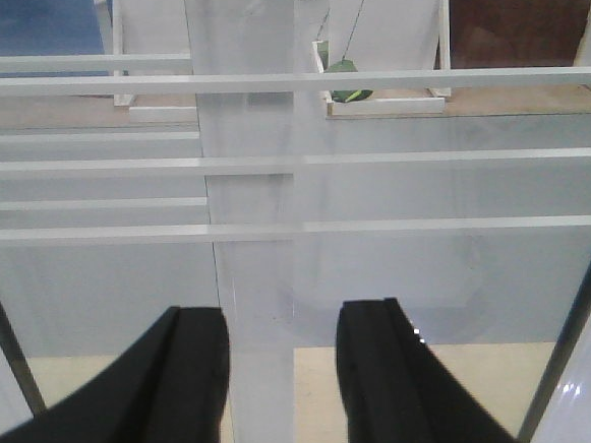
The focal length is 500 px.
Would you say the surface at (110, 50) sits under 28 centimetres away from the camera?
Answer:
no
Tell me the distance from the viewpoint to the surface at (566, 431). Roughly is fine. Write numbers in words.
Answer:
sixty-one centimetres
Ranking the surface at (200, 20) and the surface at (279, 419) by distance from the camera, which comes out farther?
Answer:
the surface at (279, 419)
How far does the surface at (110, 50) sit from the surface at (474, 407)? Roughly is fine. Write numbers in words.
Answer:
thirty-nine centimetres
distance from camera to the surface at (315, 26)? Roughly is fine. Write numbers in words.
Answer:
thirty-four centimetres
